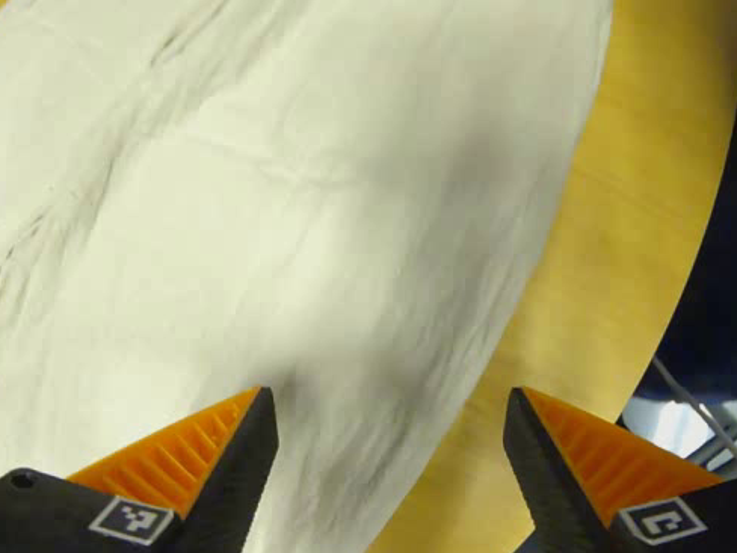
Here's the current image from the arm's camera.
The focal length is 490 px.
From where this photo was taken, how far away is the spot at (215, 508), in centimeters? 10 centimeters.
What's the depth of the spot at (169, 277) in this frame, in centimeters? 21 centimeters.
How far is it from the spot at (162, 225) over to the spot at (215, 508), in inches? 6 inches.
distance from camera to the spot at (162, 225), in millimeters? 212 millimeters.
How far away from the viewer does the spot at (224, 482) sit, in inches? 4 inches.
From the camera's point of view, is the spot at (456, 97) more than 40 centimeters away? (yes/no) No.
